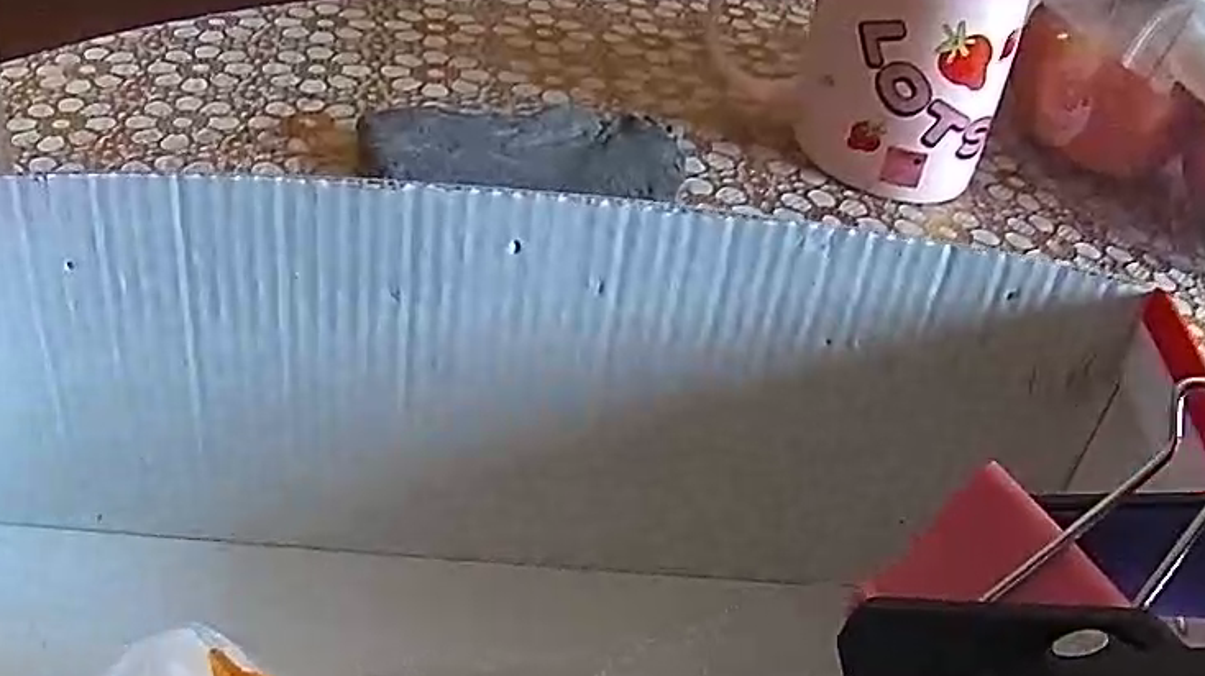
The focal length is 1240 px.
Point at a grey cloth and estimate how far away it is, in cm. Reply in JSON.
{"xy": [527, 145], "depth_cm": 42.4}
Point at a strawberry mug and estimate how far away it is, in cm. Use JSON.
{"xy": [910, 56], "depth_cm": 39.4}
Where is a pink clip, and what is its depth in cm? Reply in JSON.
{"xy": [985, 532], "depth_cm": 16.8}
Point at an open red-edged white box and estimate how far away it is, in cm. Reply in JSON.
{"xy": [444, 332], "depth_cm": 25.5}
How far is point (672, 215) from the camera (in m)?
0.231
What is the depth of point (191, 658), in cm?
22.1
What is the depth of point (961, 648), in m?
0.138
